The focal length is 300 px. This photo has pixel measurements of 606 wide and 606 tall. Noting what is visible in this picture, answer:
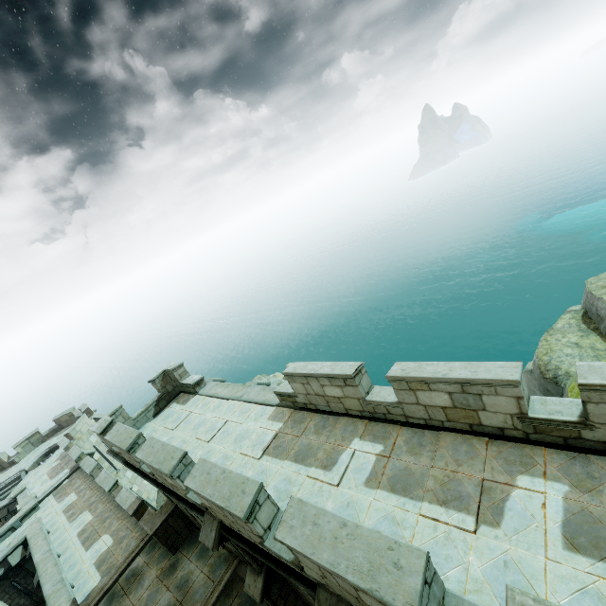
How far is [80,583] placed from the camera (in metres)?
13.6

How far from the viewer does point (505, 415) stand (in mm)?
5387

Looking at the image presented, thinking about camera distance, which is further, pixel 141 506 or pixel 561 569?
pixel 141 506

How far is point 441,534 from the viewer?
15.7 feet

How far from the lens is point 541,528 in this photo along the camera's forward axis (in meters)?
4.33

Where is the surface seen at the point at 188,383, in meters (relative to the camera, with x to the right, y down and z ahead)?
(-5.00, 3.55, 13.27)

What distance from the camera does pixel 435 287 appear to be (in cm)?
7106

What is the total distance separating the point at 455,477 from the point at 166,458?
263 inches

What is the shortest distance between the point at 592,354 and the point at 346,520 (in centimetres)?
1275

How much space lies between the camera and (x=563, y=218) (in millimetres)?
60156

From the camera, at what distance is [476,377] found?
5355 millimetres

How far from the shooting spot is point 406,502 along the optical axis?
17.9 feet

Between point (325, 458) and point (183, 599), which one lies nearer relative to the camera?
point (325, 458)

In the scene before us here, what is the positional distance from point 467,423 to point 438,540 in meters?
2.13

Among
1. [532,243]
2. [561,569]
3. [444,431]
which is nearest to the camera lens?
[561,569]

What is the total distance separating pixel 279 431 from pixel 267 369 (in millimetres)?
65946

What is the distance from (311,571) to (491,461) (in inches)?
141

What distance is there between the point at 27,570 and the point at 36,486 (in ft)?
24.0

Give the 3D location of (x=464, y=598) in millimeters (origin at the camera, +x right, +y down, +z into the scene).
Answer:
(1930, 3538, 3623)

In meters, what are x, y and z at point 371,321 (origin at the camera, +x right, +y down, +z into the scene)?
(15.46, 4.16, 68.25)

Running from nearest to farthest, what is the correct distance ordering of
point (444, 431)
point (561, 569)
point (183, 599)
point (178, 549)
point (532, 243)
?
point (561, 569)
point (444, 431)
point (183, 599)
point (178, 549)
point (532, 243)

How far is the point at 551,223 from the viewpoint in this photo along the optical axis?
2436 inches

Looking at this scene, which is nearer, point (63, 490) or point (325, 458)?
point (325, 458)
